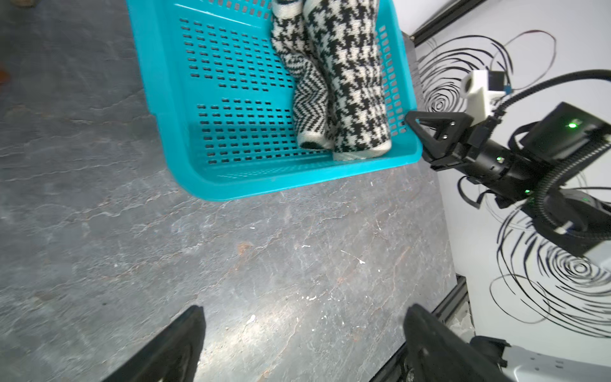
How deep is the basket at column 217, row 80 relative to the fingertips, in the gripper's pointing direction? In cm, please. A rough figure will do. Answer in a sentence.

Depth-wise, along the approach, the basket at column 217, row 80 lies in front of the fingers by 24cm.

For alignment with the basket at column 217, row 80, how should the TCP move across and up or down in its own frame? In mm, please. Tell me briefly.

You'd move 108mm left and 84mm up.

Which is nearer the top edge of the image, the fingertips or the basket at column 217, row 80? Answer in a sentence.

The basket at column 217, row 80 is closer to the top edge than the fingertips.

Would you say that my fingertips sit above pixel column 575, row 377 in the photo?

Yes.

